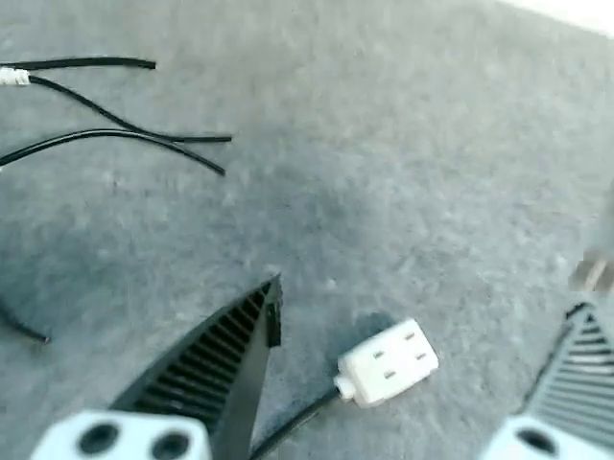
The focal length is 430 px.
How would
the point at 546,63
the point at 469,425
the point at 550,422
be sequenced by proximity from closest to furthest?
the point at 550,422, the point at 469,425, the point at 546,63

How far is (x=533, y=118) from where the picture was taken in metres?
0.343

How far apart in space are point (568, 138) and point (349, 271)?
19.0 centimetres

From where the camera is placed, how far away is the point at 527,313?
0.245 metres

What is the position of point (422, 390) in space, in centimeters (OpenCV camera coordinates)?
(6.3, 8.8, 23.7)

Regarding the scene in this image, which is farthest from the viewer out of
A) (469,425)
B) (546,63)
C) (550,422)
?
(546,63)

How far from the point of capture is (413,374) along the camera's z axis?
9.45 inches

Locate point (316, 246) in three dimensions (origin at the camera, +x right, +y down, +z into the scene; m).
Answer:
(0.007, 0.014, 0.321)

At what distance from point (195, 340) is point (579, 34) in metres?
0.449

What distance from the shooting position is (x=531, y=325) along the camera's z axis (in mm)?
240

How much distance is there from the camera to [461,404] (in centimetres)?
22.7

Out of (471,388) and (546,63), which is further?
(546,63)

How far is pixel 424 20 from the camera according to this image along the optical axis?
0.435m

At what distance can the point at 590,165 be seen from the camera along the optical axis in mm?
298

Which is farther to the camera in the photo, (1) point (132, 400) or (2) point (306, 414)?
(2) point (306, 414)

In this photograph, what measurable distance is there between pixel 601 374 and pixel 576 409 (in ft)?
0.037

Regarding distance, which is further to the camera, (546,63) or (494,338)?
(546,63)

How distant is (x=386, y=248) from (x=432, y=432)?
12.0cm

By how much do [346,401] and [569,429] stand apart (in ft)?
0.599

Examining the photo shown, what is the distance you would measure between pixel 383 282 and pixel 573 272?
110 mm

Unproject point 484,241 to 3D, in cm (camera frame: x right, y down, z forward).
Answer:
(11.6, 0.8, 28.2)

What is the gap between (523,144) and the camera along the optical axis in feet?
1.077

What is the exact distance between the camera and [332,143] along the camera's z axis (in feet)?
1.247
